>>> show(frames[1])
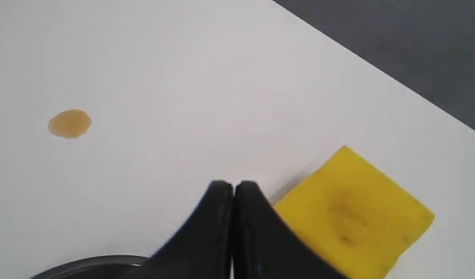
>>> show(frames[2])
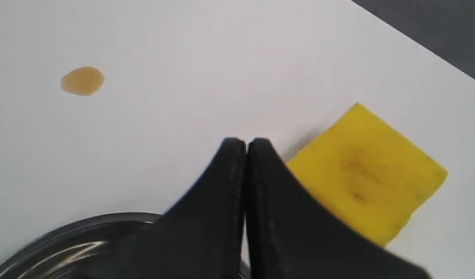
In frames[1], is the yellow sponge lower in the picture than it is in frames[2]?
Yes.
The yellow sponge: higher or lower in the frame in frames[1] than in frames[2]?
Lower.
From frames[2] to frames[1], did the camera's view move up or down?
Up.
